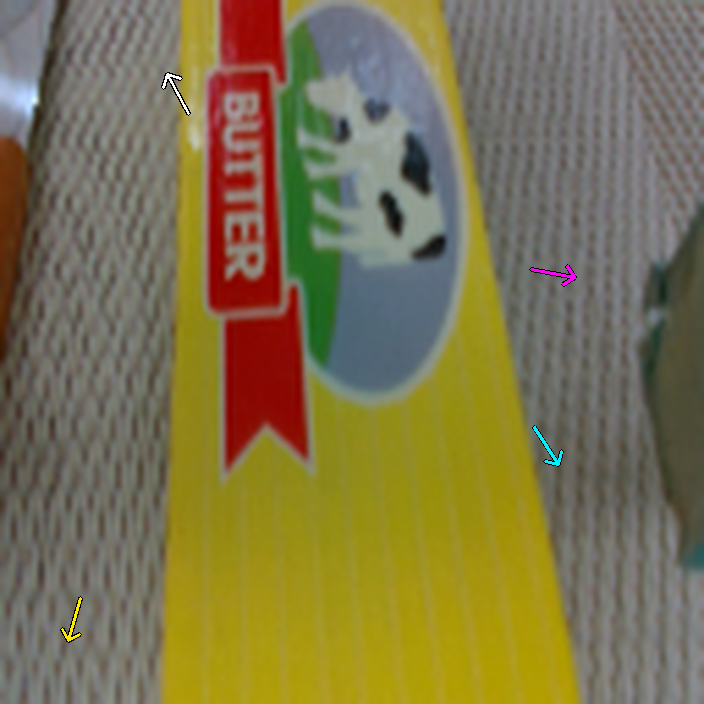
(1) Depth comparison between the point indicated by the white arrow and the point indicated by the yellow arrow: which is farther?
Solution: point indicated by the white arrow
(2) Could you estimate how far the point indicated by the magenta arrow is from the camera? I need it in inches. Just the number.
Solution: 3.8
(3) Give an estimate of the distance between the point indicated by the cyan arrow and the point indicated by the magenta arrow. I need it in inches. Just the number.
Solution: 0.9
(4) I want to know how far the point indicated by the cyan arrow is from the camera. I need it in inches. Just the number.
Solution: 3.4
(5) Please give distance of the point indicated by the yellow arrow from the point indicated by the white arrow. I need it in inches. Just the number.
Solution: 2.7
